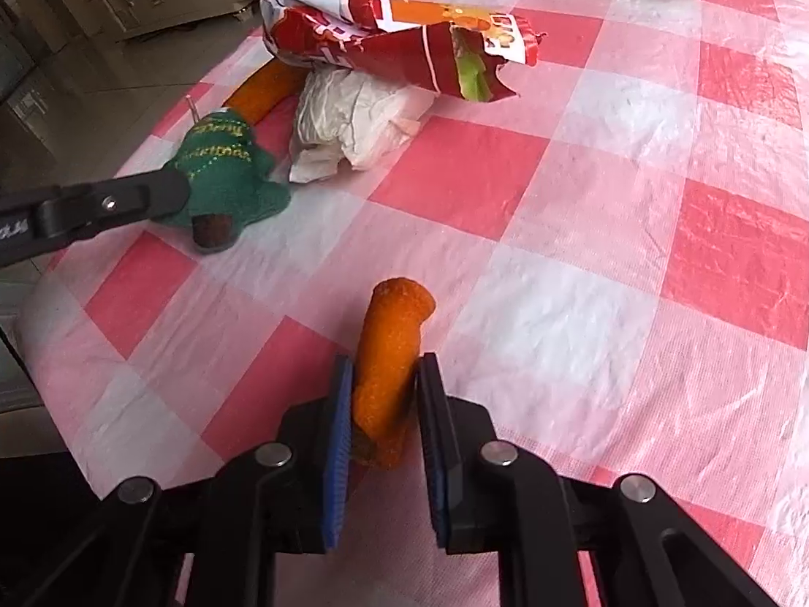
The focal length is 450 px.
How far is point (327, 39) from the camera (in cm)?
15.2
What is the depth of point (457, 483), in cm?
6.9
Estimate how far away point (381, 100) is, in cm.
16.2
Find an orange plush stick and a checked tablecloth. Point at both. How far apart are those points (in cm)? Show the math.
Orange plush stick: pixel (390, 347), depth ≈ 11.0 cm
Checked tablecloth: pixel (715, 238), depth ≈ 12.1 cm
Gap across the image ≈ 11.3 cm
Depth gap = 12.1 - 11.0 = 1.1 cm
Straight-line distance = sqrt(gap across the image^2 + depth gap^2) = sqrt(11.3^2 + 1.1^2) = 11.4 cm
